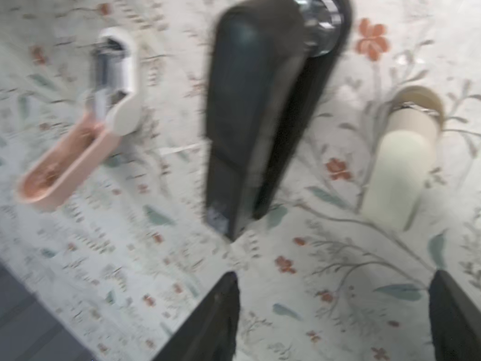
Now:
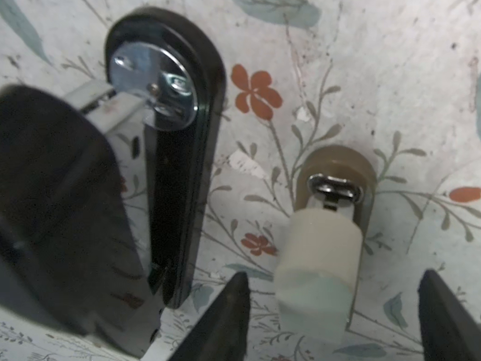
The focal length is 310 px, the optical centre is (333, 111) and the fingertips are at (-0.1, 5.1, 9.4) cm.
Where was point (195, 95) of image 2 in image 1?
[335, 31]
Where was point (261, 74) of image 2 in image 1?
[379, 26]
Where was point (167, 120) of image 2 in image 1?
[309, 48]
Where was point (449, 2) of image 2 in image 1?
out of view
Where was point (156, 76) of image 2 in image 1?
[313, 15]
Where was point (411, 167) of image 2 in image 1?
[474, 110]
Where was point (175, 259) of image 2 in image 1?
[277, 165]
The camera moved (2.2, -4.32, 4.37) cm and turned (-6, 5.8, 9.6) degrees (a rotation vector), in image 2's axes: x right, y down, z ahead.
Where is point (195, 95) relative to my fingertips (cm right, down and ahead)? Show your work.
Same point in image 1: (335, 31)
Lens distortion: small
Without the rotation = (335, 31) rotated by (6, -5.8, -9.6) degrees = (286, -2)
Parallax in y = -2 - 95 = -97 px
Pixels from centre = -2 - 111 = -113 px
Depth = (focal length * move down - pixels from centre * move ahead) / parallax = (310 * (-4.32) - (-113) * 4.37) / (-97) = (-1339.2 - (-493.81)) / (-97) = -845.39 / (-97) = 8.7 cm
Right of the camera = (x - centre x) * depth / focal length = (195 - 333) * 8.7 / 310 = -3.9 cm
Down from the camera = (y - centre y) * depth / focal length = (95 - 111) * 8.7 / 310 = -0.4 cm
From the fingertips = (right, down, depth) - fingertips = (-3.9, -0.4, 8.7) - (-0.1, 5.1, 9.4) = (-3.8, -5.5, -0.7) cm
Between the fingers? no
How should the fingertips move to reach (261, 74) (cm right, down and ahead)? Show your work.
Same point in image 1: (379, 26)
Lens distortion: small
Without the rotation = (379, 26) rotated by (6, -5.8, -9.6) degrees = (331, -13)
Parallax in y = -13 - 74 = -87 px
Pixels from centre = -13 - 111 = -124 px
Depth = (focal length * move down - pixels from centre * move ahead) / parallax = (310 * (-4.32) - (-124) * 4.37) / (-87) = (-1339.2 - (-541.88)) / (-87) = -797.32 / (-87) = 9.2 cm
Right of the camera = (x - centre x) * depth / focal length = (261 - 333) * 9.2 / 310 = -2.1 cm
Down from the camera = (y - centre y) * depth / focal length = (74 - 111) * 9.2 / 310 = -1.1 cm
From the fingertips = (right, down, depth) - fingertips = (-2.1, -1.1, 9.2) - (-0.1, 5.1, 9.4) = (-2.0, -6.2, -0.2) cm
Between the fingers? no
